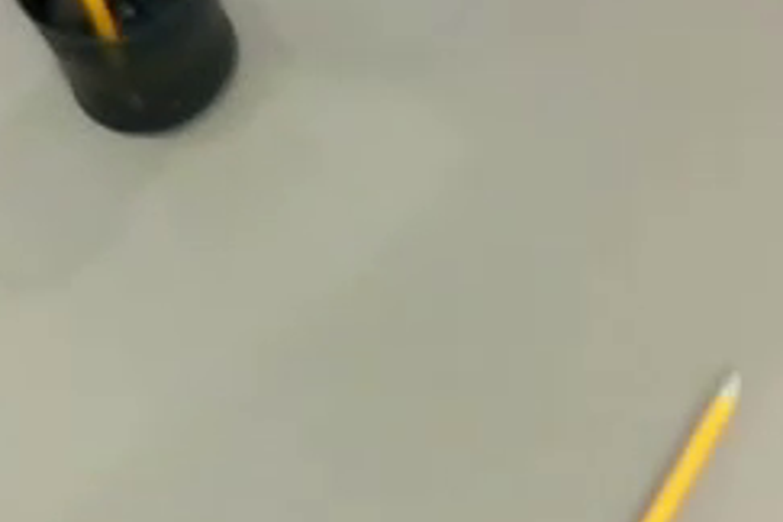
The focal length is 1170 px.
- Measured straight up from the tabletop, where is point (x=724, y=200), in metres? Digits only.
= 0.000
